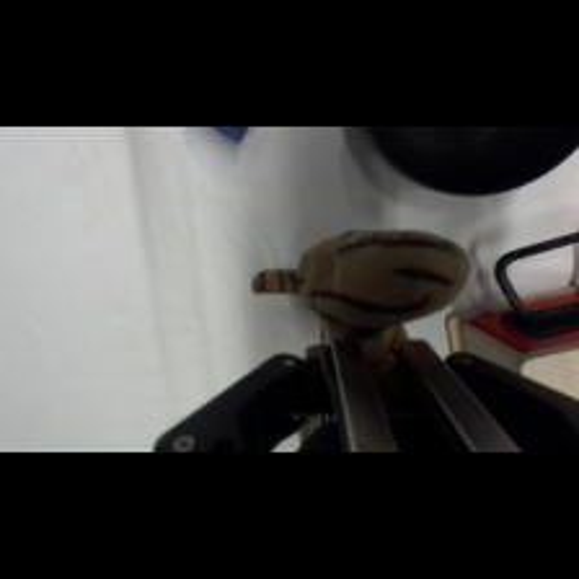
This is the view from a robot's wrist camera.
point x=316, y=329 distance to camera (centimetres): 31.6
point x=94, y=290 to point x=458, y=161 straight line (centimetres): 36.2
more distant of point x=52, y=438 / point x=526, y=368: point x=52, y=438
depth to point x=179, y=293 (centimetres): 31.1
